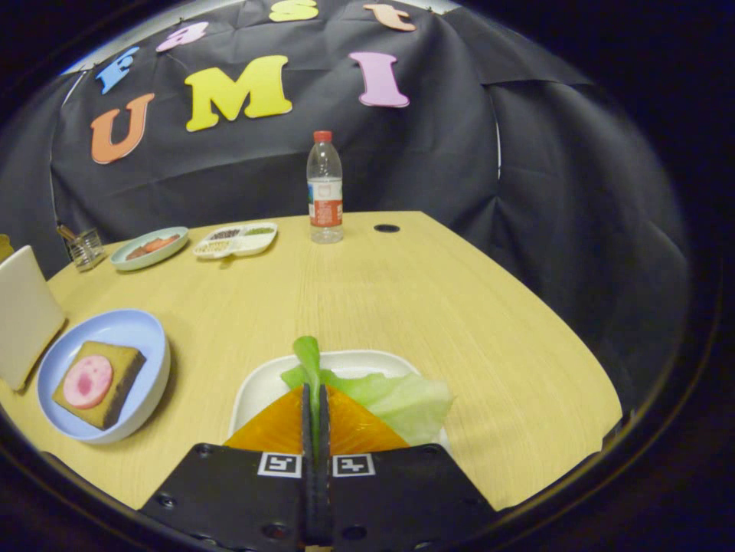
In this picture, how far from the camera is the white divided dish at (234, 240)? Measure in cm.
Maybe 44.7 cm.
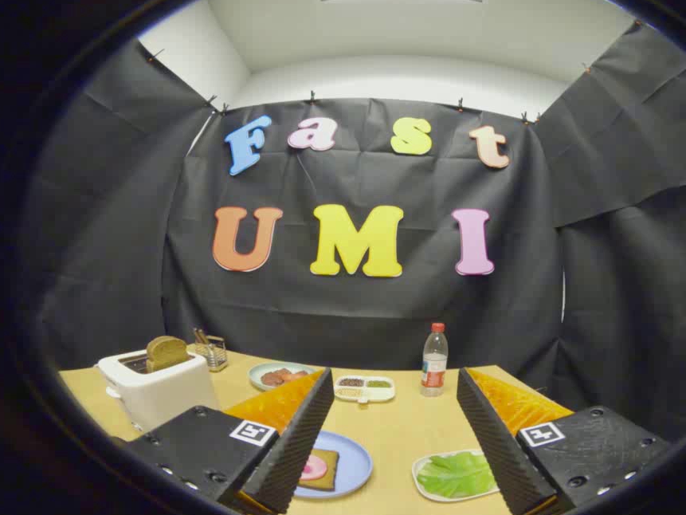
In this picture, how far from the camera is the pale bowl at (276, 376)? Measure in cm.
Maybe 68.2 cm.
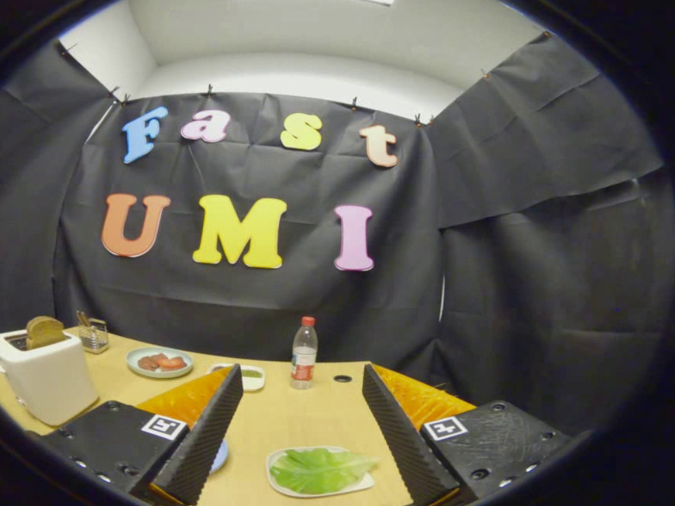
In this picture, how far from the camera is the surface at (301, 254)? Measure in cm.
Maybe 99.6 cm.
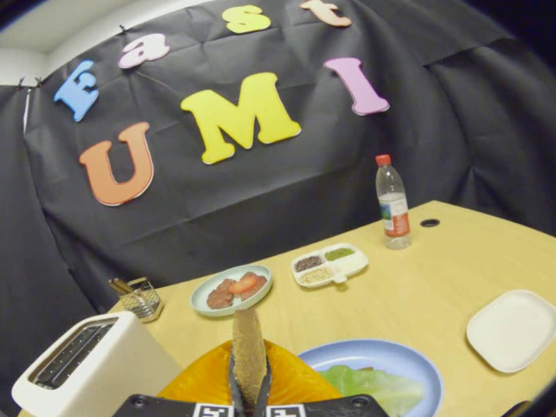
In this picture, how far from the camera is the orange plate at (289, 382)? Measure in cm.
Maybe 7.7 cm.
